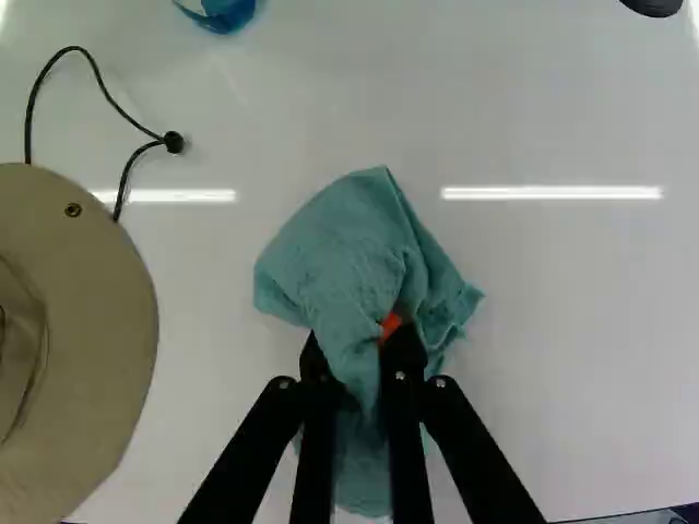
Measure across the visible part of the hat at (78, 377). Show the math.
Physical size ~ 26.8 cm
Endpoints: (78, 187), (78, 504)
Apparent size = 504 - 187 = 317 px
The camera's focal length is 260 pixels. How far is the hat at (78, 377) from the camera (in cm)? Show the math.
Depth = focal length * physical size / apparent size = 260 * 26.8 / 317 = 22.0 cm
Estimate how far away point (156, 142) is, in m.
0.23
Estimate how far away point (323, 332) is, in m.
0.11
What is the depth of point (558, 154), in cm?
22.9
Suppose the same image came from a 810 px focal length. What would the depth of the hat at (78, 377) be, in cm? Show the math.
Depth = focal length * physical size / apparent size = 810 * 26.8 / 317 = 68.5 cm
